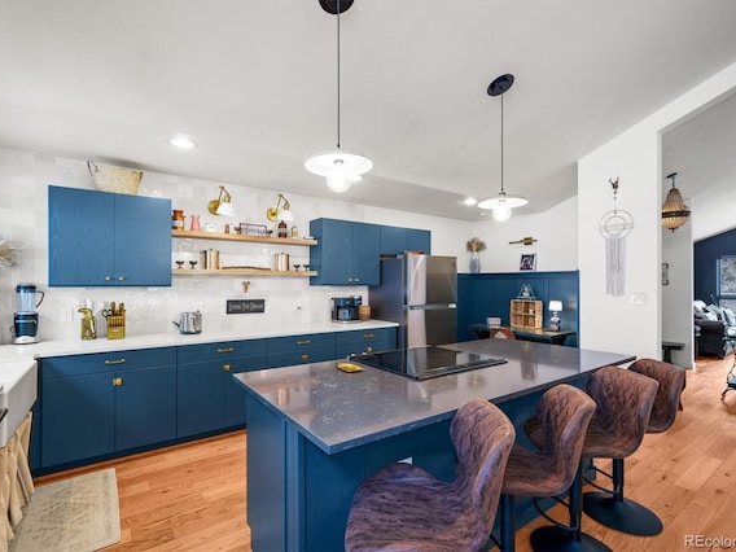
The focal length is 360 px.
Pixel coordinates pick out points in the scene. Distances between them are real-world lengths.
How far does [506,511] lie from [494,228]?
512 cm

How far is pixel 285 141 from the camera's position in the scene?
2835mm

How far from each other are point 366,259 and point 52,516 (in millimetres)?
3389

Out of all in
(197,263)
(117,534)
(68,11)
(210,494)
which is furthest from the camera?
(197,263)

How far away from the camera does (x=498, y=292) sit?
571 cm

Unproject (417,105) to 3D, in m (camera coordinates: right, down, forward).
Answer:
(0.37, -1.28, 2.73)

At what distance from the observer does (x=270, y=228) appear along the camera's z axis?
3.95m

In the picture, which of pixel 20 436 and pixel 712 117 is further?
pixel 712 117

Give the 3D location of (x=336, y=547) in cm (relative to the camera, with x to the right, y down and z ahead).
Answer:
(-12, 104, 138)

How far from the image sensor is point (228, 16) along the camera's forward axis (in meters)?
1.79

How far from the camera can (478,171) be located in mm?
3945

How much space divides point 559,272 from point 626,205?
4.50 ft

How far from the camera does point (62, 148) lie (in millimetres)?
2659

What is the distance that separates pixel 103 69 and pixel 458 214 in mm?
4693

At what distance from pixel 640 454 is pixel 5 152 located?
216 inches

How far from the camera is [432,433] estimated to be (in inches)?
66.6

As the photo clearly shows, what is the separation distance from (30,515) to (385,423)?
2.32 m

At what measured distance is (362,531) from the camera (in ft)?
3.68

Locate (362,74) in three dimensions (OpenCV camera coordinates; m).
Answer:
(-0.04, -1.29, 2.32)

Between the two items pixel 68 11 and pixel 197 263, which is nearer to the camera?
pixel 68 11

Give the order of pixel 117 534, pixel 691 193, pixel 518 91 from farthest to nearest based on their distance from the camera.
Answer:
pixel 691 193, pixel 518 91, pixel 117 534

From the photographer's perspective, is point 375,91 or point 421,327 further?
point 421,327

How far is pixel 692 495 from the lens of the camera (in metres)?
2.42
